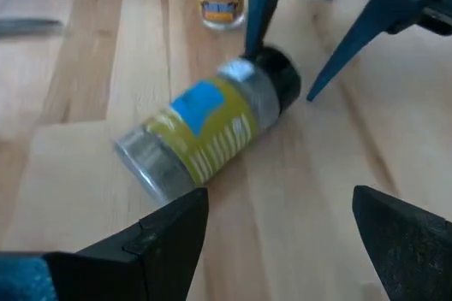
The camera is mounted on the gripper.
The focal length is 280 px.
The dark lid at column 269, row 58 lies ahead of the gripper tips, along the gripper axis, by 0.080m.
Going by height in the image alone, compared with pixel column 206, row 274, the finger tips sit higher.
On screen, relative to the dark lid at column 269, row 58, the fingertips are lower.
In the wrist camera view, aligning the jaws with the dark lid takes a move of 0.000m left and 0.050m up.
